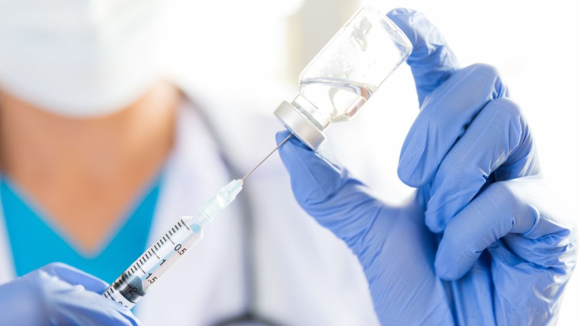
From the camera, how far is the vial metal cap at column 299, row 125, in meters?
Approx. 0.273 m
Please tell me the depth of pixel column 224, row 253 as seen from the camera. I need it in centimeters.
Approx. 38.5 cm
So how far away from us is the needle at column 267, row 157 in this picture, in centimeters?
Approx. 28.1 cm
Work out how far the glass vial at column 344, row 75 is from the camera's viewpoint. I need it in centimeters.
Approx. 27.7 cm
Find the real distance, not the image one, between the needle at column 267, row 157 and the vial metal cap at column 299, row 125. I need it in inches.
Approx. 0.7 in
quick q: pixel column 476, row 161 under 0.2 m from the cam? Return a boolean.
False
